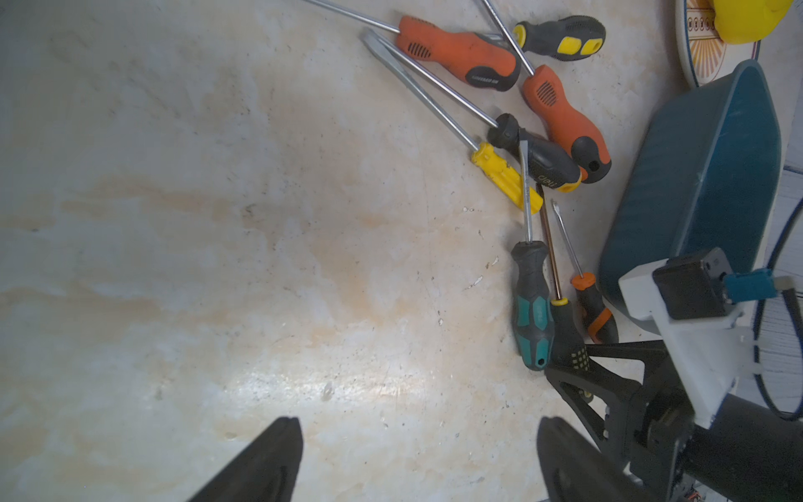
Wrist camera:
Say someone nudges the teal storage box at pixel (684, 190) straight away from the middle of the picture. Would it slide left or right?
Answer: right
If the small orange screwdriver at pixel (575, 133) were removed, would the number of items to the left of the gripper, from the camera's view, go down?
Answer: no
When packing items in order from the camera's right side to its left side, would the gripper be packed after the small orange screwdriver at pixel (575, 133)?
Answer: yes
